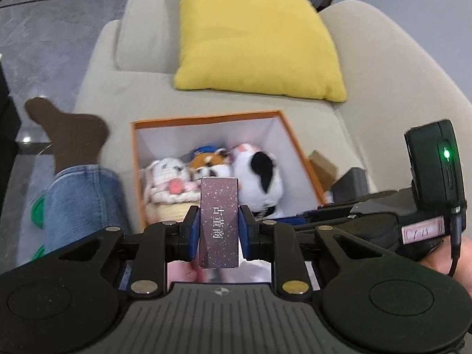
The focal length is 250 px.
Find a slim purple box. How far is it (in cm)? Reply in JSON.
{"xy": [219, 222], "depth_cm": 13.1}
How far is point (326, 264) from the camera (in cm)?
7.5
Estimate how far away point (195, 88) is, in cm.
52.7
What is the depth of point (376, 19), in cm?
56.2
